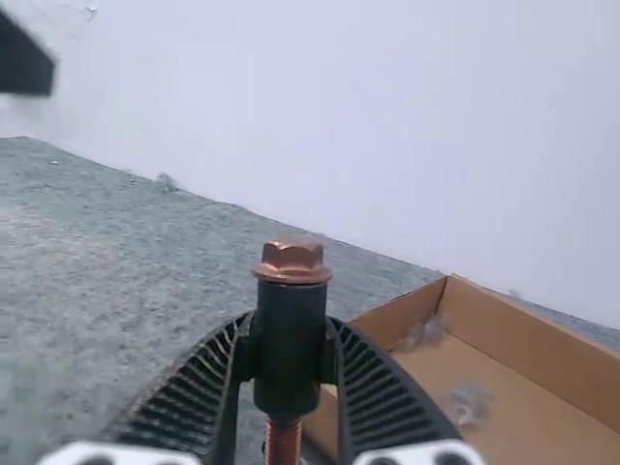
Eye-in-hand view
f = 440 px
Which object, the surface at <432, 162> or the sleeved bolt located at <292, 261>, has more distance to the camera?
=> the surface at <432, 162>
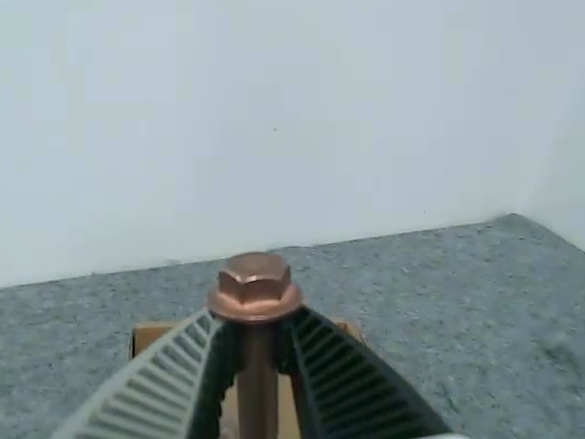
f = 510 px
Which object, the bolt located at <253, 296> or the surface at <346, 52>, has more distance to the camera?
=> the surface at <346, 52>
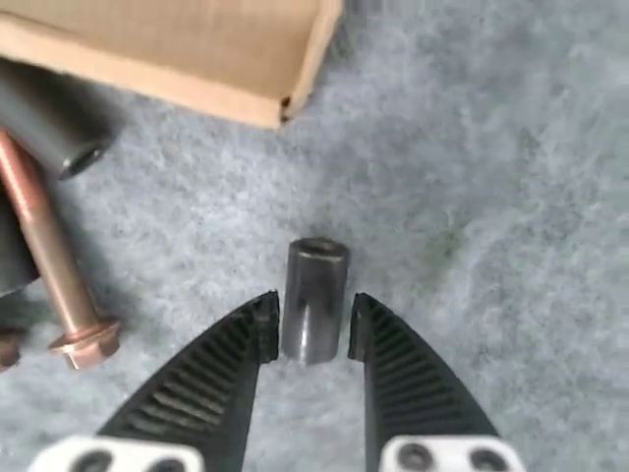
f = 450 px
Which object, the dark sleeve located at <314, 296> or the surface at <152, 67>, has more distance to the camera?
=> the dark sleeve located at <314, 296>
